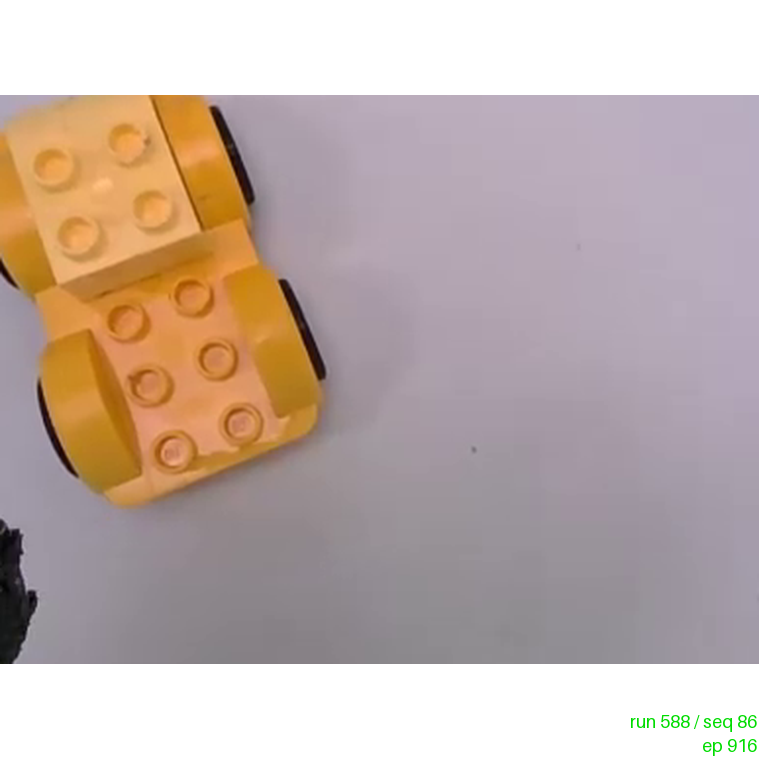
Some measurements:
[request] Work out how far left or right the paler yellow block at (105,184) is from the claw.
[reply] 62 millimetres left, roughly.
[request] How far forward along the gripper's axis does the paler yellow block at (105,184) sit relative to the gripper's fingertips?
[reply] 84 millimetres along the approach axis.
